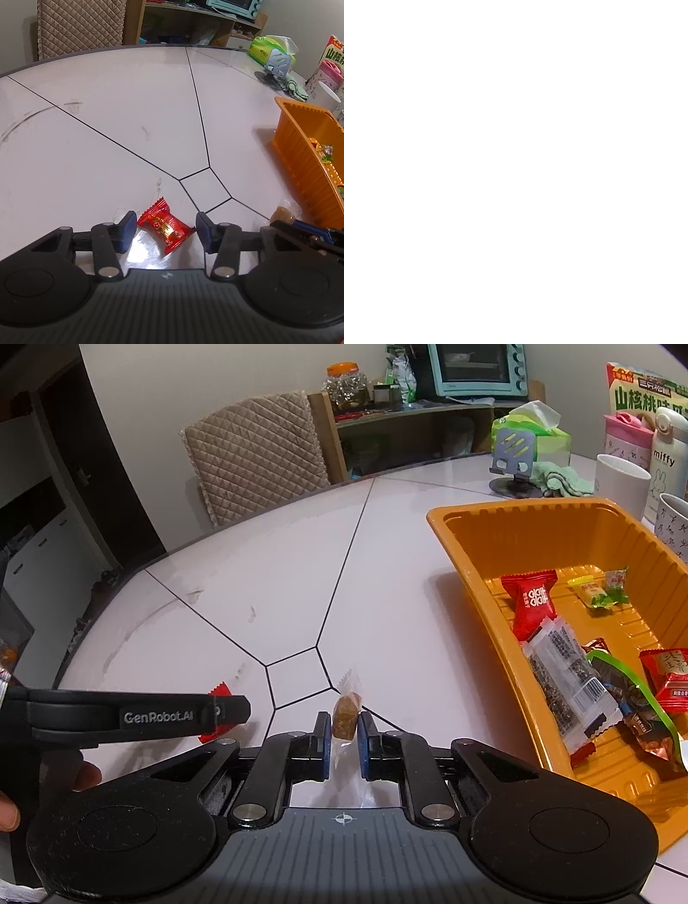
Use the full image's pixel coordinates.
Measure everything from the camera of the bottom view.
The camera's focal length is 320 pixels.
I need the actual distance from the phone stand seen at (513, 455) to the orange tray seen at (468, 516), not the on-screen one. Give it in cm. -> 23.3 centimetres
What depth would a depth sensor at the camera report for the surface at (457, 520) in cm? -> 24.0 centimetres
Which has the larger depth value, the phone stand seen at (513, 455) or the surface at (522, 520)? -> The phone stand seen at (513, 455)
For my depth test, please say which of the green cloth seen at (559, 479) and the orange tray seen at (468, 516) is the farther object. -> The green cloth
the surface at (173, 493) or the padded chair seen at (253, 455) nearer to camera -> The padded chair seen at (253, 455)
